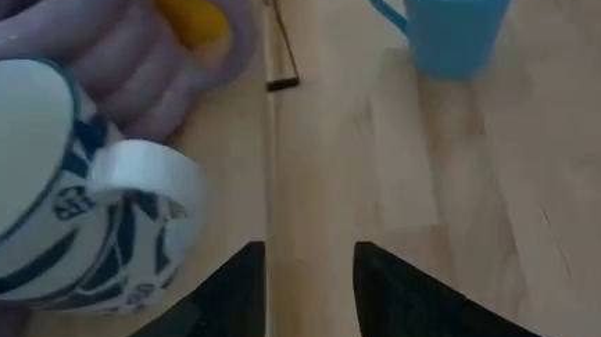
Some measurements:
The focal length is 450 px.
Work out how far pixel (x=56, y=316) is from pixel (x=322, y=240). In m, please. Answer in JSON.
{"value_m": 0.207}

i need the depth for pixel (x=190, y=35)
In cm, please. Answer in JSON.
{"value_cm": 28.3}

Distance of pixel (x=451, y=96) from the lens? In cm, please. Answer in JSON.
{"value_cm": 41.6}

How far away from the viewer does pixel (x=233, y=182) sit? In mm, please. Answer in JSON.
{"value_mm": 237}

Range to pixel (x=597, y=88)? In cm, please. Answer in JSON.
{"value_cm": 39.3}

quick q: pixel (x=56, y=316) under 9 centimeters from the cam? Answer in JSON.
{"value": false}

